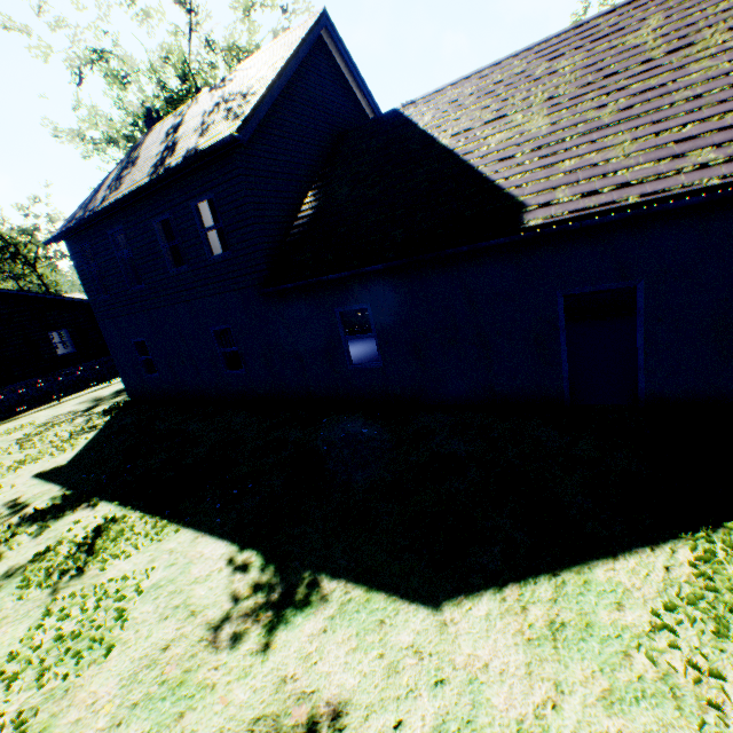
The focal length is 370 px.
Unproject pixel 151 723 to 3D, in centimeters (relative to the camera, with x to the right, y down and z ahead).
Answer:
(-191, 318, 327)

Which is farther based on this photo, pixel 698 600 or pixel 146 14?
pixel 146 14

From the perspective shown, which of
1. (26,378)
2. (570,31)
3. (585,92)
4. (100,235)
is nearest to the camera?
(585,92)

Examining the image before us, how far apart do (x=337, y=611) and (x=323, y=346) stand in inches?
261

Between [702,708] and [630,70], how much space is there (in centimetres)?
970

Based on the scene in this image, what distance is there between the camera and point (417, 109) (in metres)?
10.8

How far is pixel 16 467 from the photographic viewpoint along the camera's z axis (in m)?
10.6

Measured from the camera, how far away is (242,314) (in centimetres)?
1083

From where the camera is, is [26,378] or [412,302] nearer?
[412,302]

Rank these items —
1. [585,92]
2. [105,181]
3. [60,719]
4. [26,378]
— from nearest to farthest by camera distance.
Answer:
1. [60,719]
2. [585,92]
3. [105,181]
4. [26,378]

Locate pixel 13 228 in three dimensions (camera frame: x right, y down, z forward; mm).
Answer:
(-47480, -18546, 49250)

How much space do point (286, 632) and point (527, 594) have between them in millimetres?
2495

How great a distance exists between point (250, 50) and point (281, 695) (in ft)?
95.1

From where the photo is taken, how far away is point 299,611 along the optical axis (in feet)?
13.3

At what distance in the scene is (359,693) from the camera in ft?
10.3

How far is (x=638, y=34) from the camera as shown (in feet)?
24.8

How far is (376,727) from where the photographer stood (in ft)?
9.46

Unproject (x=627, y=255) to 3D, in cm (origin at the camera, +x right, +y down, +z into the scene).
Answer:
(421, -179, 593)

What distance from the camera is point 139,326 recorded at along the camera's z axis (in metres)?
13.8

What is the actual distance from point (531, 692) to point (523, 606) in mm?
746

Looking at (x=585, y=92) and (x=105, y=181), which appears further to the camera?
(x=105, y=181)

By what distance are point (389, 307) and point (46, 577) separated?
751cm

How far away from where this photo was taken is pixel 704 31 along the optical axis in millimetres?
6660
